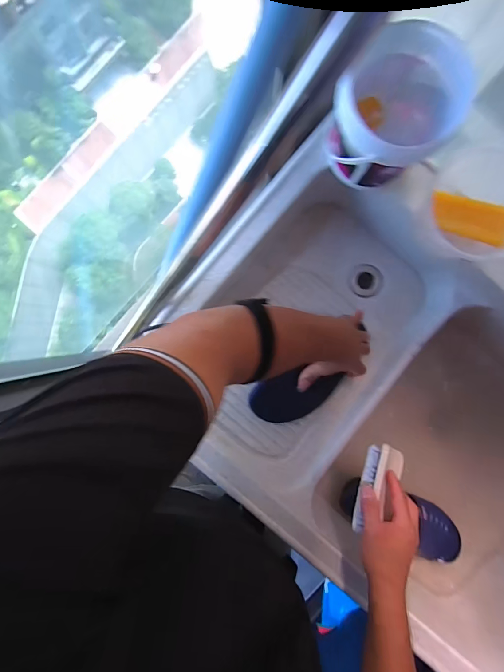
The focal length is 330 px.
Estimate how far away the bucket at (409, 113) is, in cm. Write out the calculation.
Edges: (456, 35), (337, 178)
Physical size ≈ 24.8 cm
Size in pixels = √((456 − 337)² + (178 − 35)²) = 186 px
Distance from the camera = focal length × physical size ÷ size in pixels = 330 × 24.8 ÷ 186 = 44.0 cm
